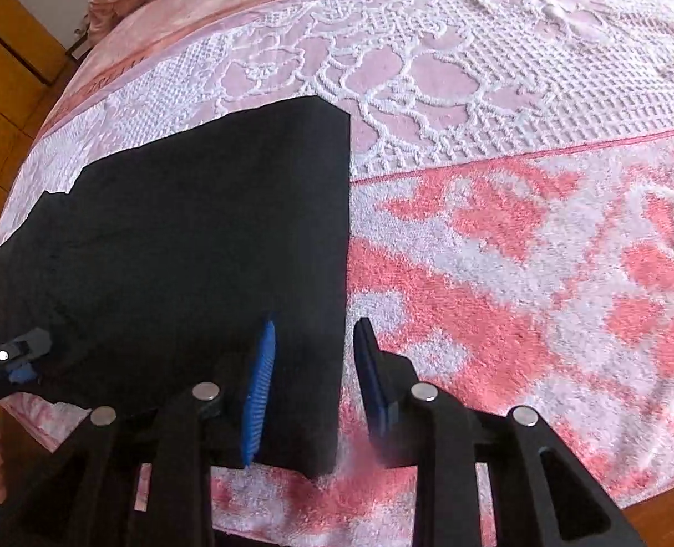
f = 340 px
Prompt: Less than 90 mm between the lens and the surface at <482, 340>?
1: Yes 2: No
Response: 2

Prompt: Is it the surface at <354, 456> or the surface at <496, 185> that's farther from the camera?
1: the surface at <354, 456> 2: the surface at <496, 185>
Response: 2

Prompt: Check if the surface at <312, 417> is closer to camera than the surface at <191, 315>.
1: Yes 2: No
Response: 1

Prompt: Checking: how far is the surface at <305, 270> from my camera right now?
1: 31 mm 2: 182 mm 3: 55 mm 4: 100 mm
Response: 2

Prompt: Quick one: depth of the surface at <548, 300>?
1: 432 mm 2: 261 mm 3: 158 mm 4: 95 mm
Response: 3

